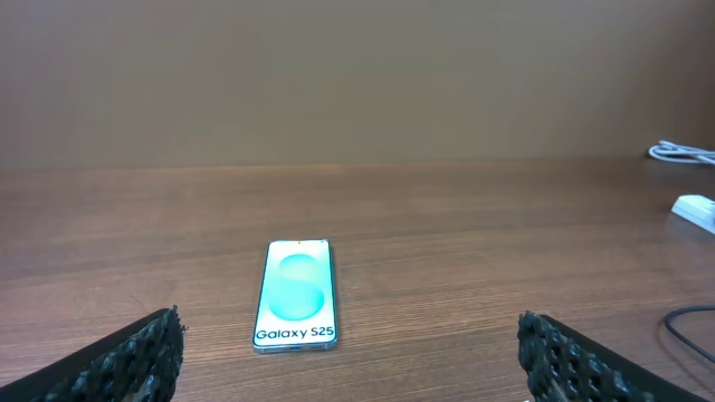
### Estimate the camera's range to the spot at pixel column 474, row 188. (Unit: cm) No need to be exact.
58cm from the camera.

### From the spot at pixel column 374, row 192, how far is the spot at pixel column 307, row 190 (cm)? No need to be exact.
Around 10cm, point to point.

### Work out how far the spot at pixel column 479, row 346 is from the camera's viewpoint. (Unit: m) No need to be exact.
0.31m.

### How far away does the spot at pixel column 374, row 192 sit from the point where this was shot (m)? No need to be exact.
About 0.55m.

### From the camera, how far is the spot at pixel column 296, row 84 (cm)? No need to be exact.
Estimated at 56cm.

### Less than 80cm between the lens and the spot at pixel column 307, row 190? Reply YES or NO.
YES

